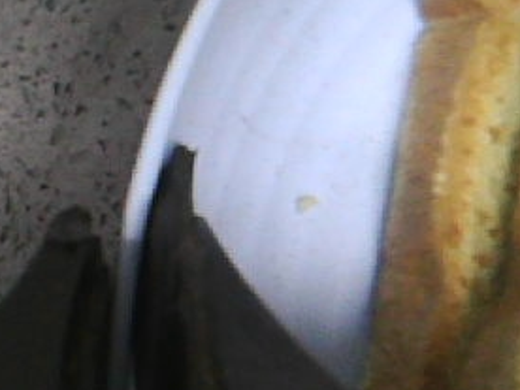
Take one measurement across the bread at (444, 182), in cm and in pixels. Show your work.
Physical span: about 1.9 cm
Opposite edges: (397, 170), (510, 200)
Span in pixels = sqrt((510 - 397)^2 + (200 - 170)^2) = 117 px
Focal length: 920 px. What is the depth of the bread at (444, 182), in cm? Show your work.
Depth = focal length * physical span / span in pixels = 920 * 1.9 / 117 = 14.9 cm
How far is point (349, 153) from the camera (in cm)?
17.1
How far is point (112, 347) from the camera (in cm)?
11.4
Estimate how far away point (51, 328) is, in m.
0.09
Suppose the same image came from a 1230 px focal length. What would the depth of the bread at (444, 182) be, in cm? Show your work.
Depth = focal length * physical span / span in pixels = 1230 * 1.9 / 117 = 20.0 cm
